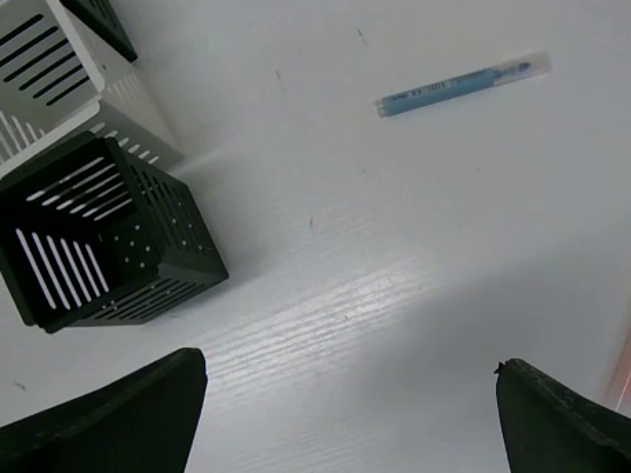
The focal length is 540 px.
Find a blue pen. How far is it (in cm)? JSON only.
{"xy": [536, 64], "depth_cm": 36.5}
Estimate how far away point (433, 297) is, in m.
0.368
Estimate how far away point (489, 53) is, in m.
0.367
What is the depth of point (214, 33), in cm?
38.3
